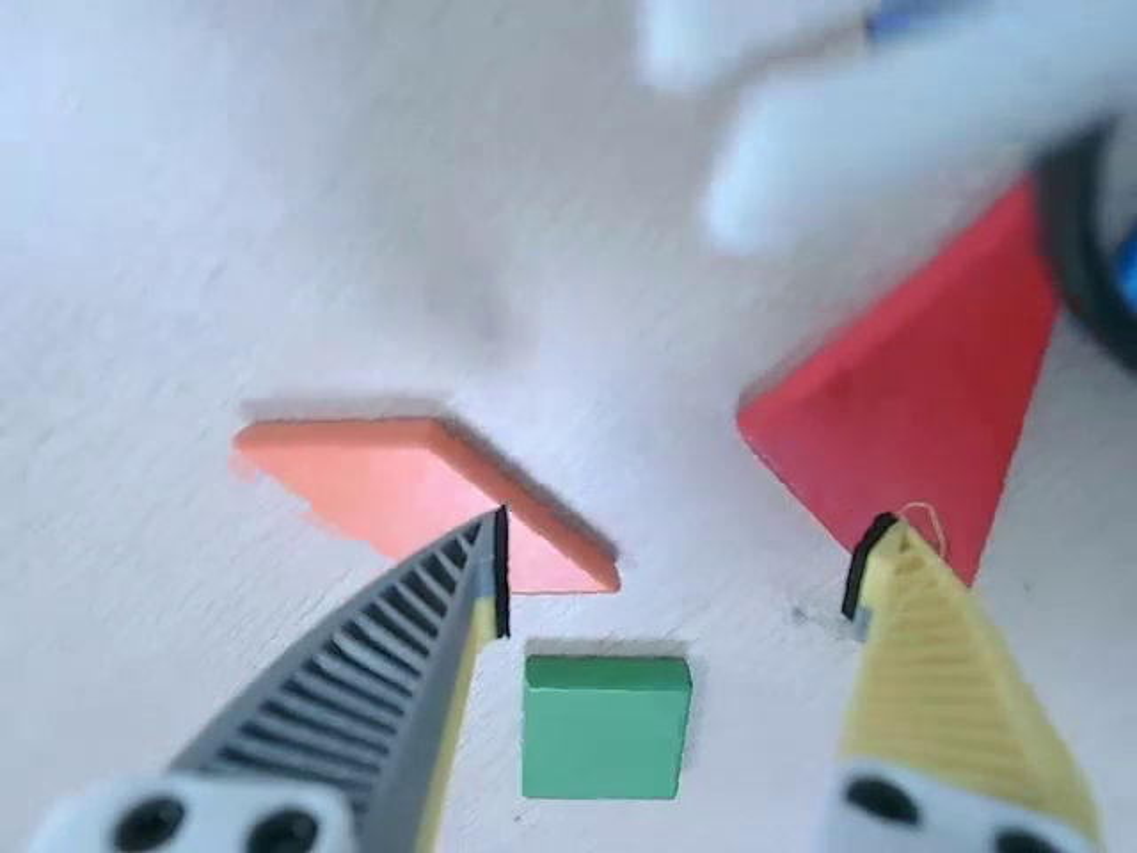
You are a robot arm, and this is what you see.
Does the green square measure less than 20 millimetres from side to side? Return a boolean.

false

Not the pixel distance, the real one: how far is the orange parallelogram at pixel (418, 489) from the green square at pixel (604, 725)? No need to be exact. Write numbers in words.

sixty-five millimetres

